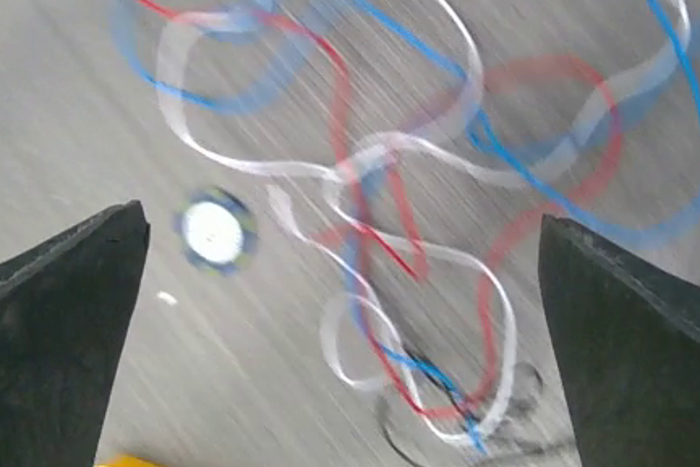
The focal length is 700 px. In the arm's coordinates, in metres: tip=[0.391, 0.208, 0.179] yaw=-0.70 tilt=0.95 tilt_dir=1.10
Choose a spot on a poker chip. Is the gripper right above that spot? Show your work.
Poker chip: pixel (217, 227)
Spot straight below the gripper: (460, 198)
Offset right in the image: about -0.118 m
Offset up in the image: about -0.017 m
Image right, in the arm's axes = (cos(yaw), sin(yaw)) = (cos(-0.70), sin(-0.70)) = (0.765, -0.644)
Image up, in the arm's axes = (-sin(yaw), cos(yaw)) = (0.644, 0.765)
Move = offset right * image right + offset up * image up = -0.118 * (0.765, -0.644) + (-0.017) * (0.644, 0.765) = (-0.101, 0.063) m
Target = tip + move = (0.391, 0.208) + (-0.101, 0.063) = (0.290, 0.271) m
Length of the move = sqrt((-0.101)^2 + 0.063^2) = 0.119 m
Lined up (within 0.02 m)? 0.119 >= 0.02, so no
